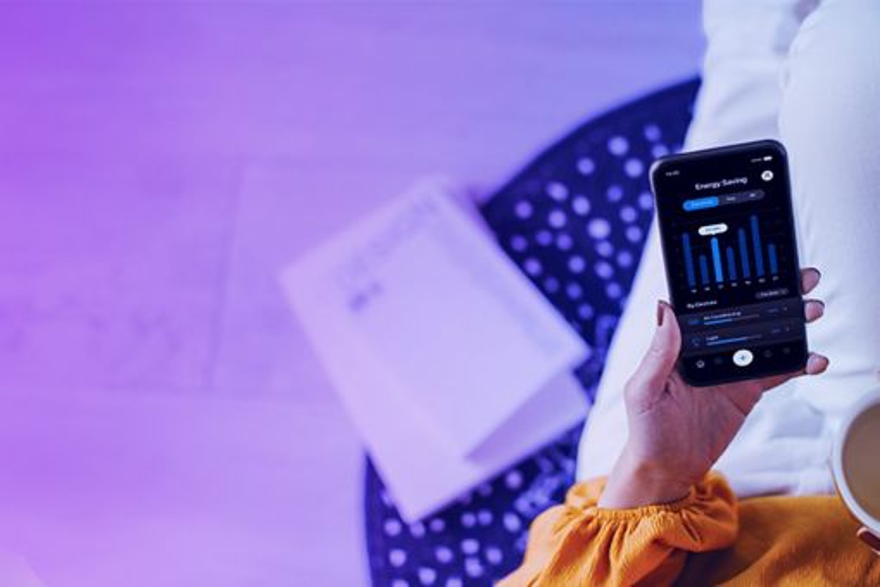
quick q: the smartphone at 732,261 farther from cam than the white paper document at 435,347? (yes/no) no
i need the depth for the point at 12,195
Tell me briefly. The depth is 1.51 m.
Looking at this photo, what's the depth of the point at 432,294? Tell me briefly. The point at 432,294 sits about 1.38 m away.
Can you measure the smartphone at 732,261 to the white paper document at 435,347? Tell me briefly. They're about 0.42 m apart.
How far off is the point at 566,142 from whoever took this picture? Tell me briefly. The point at 566,142 sits about 1.41 m away.
If I'm looking through this camera, how far away is the point at 16,479? Tell me briefly. The point at 16,479 sits about 1.42 m away.
